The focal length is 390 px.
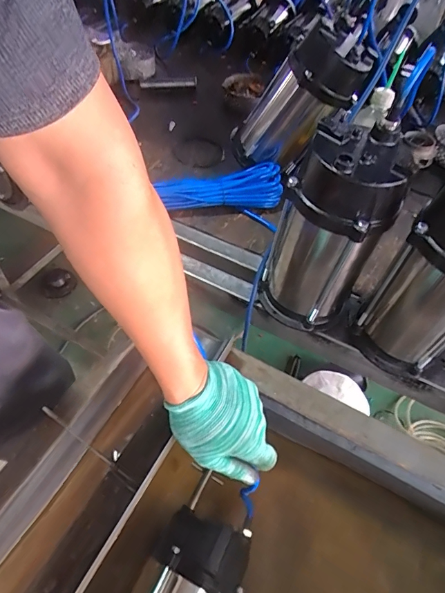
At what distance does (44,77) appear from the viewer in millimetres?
220

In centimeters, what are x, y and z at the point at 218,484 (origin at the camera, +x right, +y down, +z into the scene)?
(-0.6, 27.1, 56.6)

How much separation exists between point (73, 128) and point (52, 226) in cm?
8.4

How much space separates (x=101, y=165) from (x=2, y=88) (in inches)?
2.63

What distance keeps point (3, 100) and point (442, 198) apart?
1.253ft

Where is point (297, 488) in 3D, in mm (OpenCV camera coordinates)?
(110, 282, 574)

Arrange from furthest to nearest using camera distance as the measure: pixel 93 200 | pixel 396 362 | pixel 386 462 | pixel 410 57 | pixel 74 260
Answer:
pixel 410 57 > pixel 396 362 > pixel 386 462 > pixel 74 260 > pixel 93 200

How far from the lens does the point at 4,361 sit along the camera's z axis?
534 millimetres

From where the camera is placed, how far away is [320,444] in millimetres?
527

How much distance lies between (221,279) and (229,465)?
29.1 centimetres

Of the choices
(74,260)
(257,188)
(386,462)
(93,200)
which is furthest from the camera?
(257,188)

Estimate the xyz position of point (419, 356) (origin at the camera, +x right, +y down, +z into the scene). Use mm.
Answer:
(256, 78, 510)

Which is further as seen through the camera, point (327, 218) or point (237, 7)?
point (237, 7)

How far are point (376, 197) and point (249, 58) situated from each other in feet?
2.97

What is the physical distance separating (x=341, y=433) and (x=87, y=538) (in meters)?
0.30

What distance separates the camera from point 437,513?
491 millimetres

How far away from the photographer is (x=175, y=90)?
1.02 meters

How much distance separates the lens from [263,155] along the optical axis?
2.330 feet

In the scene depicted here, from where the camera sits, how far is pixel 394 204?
40.4 cm

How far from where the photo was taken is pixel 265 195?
71.6 centimetres

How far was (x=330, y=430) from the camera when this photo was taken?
0.49 m

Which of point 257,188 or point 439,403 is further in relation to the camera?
point 257,188

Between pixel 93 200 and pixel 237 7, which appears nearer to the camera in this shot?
pixel 93 200
